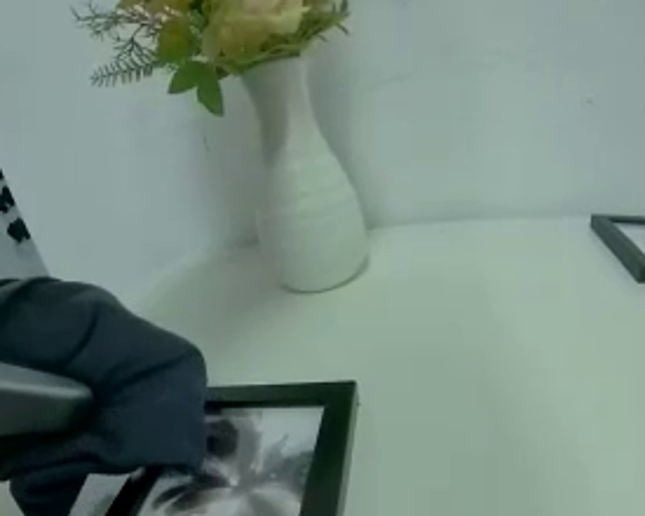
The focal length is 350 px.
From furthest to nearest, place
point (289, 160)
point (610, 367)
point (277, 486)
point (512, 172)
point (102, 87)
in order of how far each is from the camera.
1. point (102, 87)
2. point (512, 172)
3. point (289, 160)
4. point (610, 367)
5. point (277, 486)

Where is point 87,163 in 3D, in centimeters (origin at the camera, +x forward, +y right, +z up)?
(59.2, -41.9, 19.5)

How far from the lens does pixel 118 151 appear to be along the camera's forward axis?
569mm

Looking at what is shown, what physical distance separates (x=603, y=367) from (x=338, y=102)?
41.1 centimetres

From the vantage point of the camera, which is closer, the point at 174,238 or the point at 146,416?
the point at 146,416

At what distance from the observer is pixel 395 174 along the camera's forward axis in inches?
18.65

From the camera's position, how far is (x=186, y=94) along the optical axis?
51.0 centimetres

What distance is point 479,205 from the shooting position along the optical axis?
455 millimetres

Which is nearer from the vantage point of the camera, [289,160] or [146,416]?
[146,416]

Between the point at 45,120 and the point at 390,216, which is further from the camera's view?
the point at 45,120

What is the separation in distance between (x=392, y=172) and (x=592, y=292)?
0.287 meters

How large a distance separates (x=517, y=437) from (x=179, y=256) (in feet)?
1.930

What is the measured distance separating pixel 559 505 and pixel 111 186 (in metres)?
0.721

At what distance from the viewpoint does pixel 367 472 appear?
140 mm

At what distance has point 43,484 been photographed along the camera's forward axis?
11.1 centimetres

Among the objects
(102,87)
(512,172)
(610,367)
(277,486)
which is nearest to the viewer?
(277,486)

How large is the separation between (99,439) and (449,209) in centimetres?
45.6

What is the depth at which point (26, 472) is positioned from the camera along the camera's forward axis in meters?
0.110

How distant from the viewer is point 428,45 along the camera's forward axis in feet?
1.354

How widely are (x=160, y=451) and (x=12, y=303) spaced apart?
0.101 metres

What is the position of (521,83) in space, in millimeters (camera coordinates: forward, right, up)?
(397, 232, 217)

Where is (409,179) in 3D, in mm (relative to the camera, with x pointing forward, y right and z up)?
(471, 112, 104)

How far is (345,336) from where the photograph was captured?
254 millimetres
